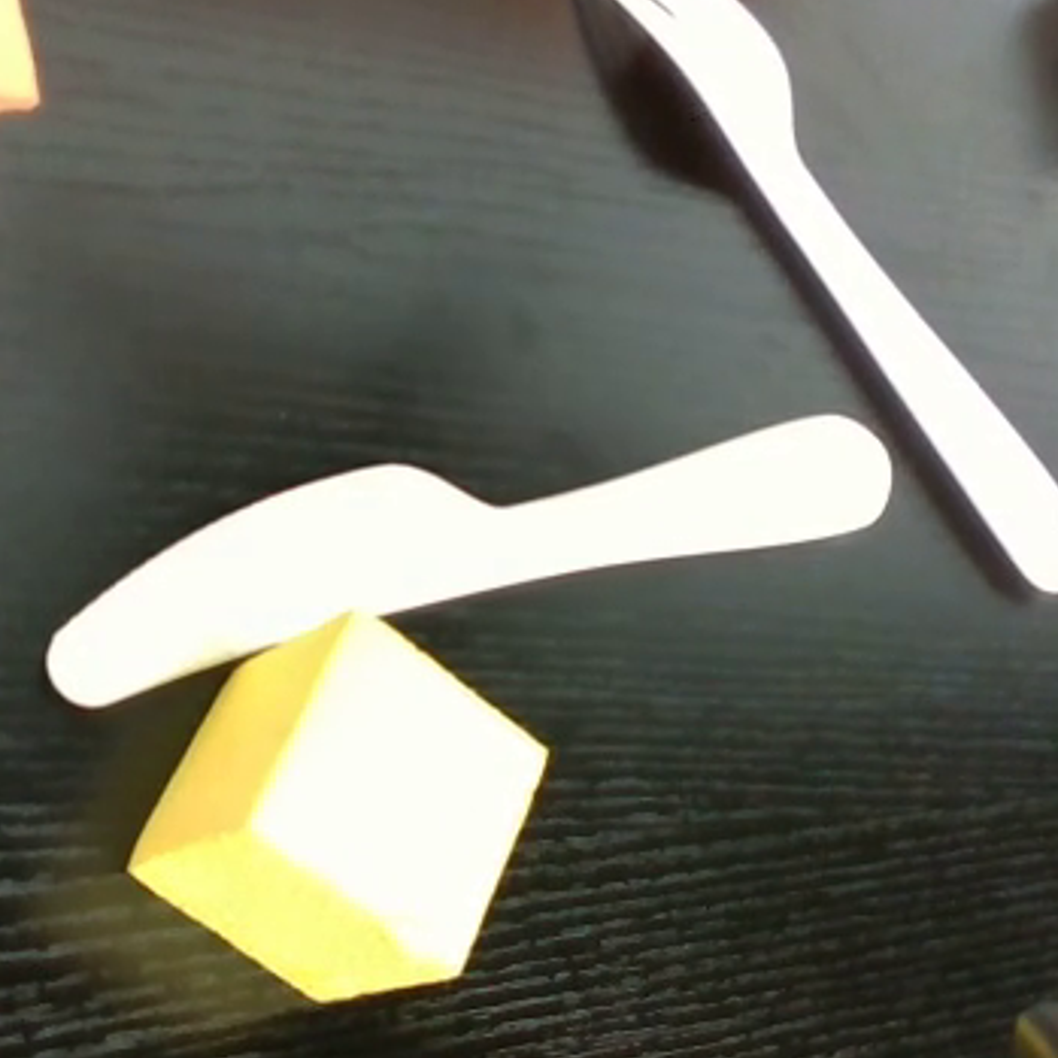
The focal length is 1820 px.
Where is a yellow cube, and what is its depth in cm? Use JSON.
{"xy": [341, 813], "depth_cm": 22.4}
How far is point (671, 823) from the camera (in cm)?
30.6
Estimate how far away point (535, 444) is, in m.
0.316
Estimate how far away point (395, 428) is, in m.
0.296
